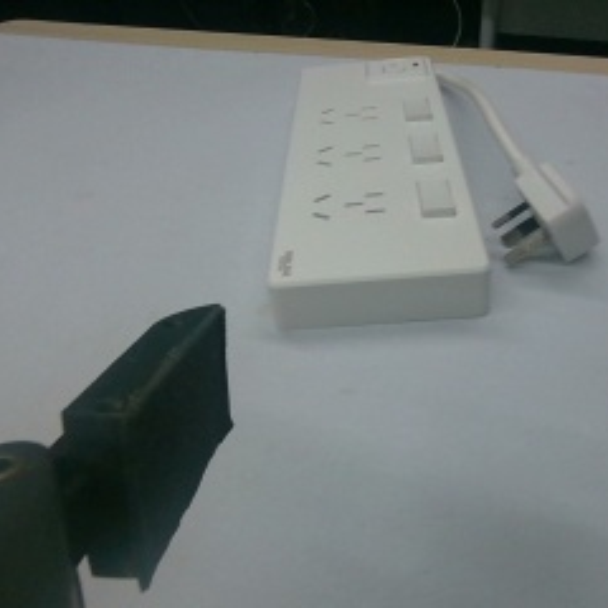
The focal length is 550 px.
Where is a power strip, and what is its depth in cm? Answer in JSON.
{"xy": [378, 254], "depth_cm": 21.8}
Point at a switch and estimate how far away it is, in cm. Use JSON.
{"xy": [434, 188], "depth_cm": 24.4}
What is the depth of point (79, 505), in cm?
6.5
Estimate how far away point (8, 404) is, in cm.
20.6
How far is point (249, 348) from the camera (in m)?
0.218
